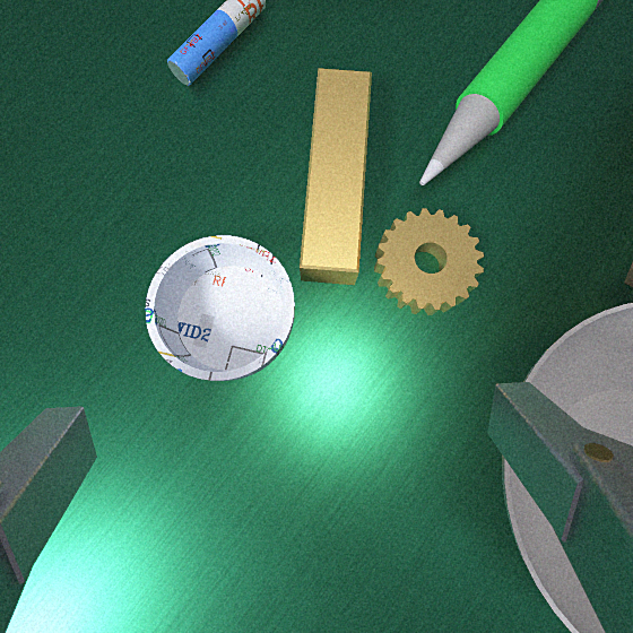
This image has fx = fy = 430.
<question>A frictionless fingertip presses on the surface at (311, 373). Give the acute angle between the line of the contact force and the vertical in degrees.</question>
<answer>~0 deg.</answer>
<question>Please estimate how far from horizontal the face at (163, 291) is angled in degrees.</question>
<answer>~87 deg.</answer>
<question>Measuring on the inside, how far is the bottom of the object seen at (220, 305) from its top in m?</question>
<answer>~0.017 m.</answer>
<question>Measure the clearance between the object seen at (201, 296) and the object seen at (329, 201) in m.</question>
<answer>~0.005 m.</answer>
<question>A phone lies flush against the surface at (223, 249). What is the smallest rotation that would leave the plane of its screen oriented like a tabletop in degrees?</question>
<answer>~87 deg.</answer>
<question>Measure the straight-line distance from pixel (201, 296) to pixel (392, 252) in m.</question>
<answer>~0.065 m.</answer>
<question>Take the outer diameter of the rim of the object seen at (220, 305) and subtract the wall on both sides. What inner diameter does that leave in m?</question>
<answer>~0.038 m.</answer>
